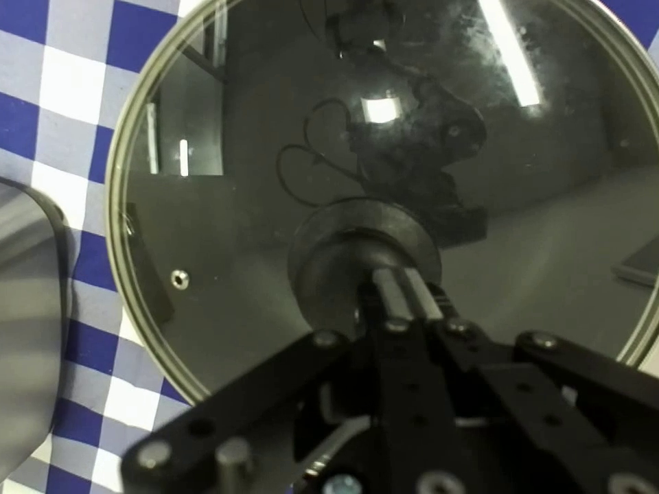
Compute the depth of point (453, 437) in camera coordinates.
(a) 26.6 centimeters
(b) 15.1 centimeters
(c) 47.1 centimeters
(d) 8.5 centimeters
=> (d)
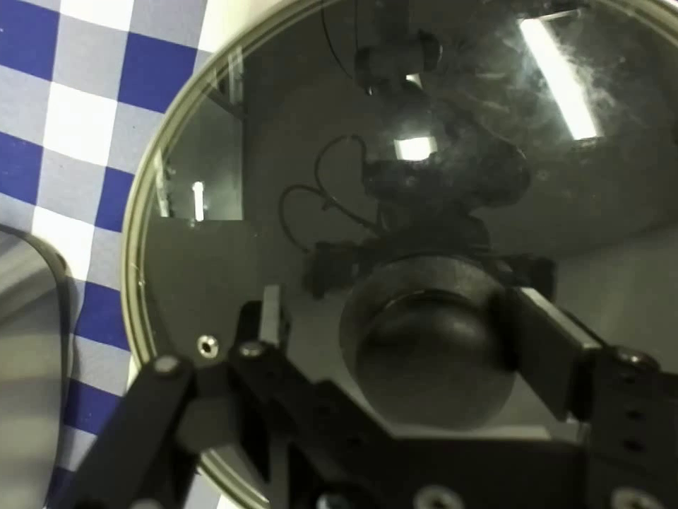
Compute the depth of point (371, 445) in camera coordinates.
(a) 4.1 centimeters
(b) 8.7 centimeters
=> (b)
